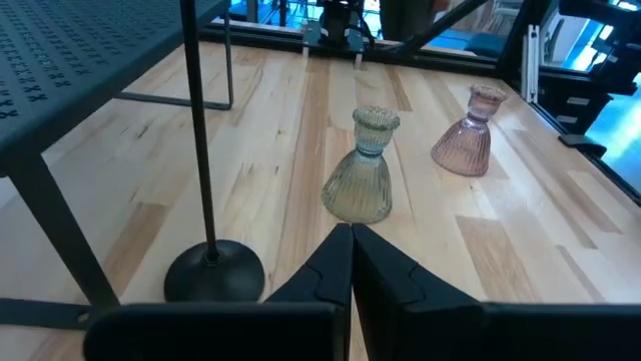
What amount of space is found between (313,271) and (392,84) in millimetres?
584

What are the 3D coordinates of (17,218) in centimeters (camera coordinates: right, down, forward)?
(-25.4, 2.8, 26.7)

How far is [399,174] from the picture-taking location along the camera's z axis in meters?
0.379

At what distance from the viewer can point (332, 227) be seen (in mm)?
302

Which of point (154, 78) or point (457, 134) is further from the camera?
point (154, 78)

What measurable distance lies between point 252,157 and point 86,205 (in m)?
0.164

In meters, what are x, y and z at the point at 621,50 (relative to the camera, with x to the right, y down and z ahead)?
(0.635, -0.284, 0.683)

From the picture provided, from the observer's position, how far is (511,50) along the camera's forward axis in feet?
2.184

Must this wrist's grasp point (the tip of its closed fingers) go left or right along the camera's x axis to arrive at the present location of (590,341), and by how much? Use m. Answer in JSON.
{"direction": "right", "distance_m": 0.020}

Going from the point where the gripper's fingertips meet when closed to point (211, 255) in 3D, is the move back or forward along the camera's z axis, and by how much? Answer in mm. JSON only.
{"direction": "forward", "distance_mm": 114}

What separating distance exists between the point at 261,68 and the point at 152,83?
0.189 m

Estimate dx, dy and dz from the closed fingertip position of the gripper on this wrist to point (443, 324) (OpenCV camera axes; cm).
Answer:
(0.6, 0.0, -6.7)

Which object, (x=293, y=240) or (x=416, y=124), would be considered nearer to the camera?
(x=293, y=240)

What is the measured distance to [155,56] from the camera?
219 mm

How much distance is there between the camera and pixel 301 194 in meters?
0.333

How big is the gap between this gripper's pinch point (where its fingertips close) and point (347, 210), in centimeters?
19.7

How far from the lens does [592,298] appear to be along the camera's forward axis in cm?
27.0

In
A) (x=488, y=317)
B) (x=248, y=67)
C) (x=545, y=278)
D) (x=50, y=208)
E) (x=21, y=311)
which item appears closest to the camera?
(x=488, y=317)

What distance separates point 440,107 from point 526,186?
20.7 centimetres

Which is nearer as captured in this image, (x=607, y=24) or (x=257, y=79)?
(x=257, y=79)

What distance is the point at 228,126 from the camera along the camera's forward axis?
0.420 meters

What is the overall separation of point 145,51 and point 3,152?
115mm

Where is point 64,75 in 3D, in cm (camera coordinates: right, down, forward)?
(-13.3, -5.6, 16.4)

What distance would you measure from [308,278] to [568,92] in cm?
86.7

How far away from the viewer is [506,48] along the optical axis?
67.1 cm

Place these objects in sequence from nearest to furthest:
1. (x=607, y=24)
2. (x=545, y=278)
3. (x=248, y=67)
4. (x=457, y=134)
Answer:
(x=545, y=278), (x=457, y=134), (x=248, y=67), (x=607, y=24)

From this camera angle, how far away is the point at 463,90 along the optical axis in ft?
2.036
